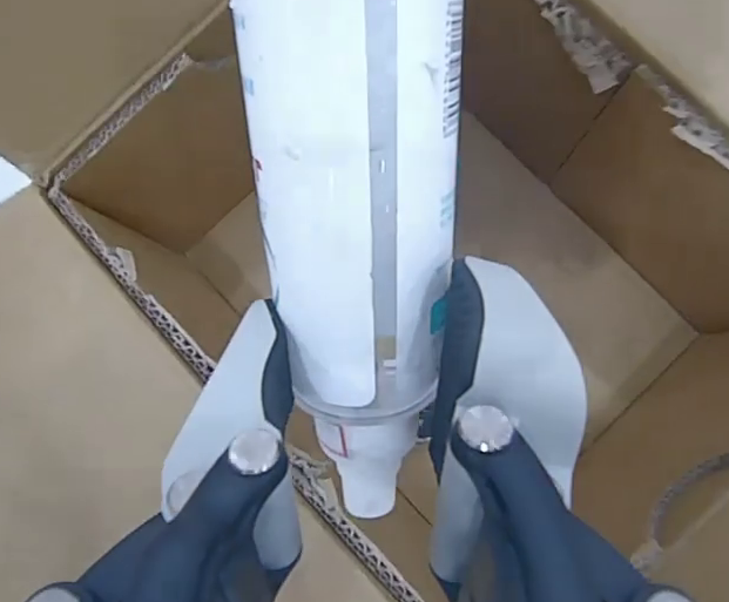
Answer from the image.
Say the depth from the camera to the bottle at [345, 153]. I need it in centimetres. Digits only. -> 9.1
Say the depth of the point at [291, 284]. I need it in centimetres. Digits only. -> 10.8
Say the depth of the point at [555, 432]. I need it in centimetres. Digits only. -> 8.9
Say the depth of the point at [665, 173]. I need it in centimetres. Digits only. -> 28.2
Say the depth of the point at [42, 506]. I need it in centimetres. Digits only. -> 22.5
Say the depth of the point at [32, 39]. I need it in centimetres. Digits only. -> 24.5
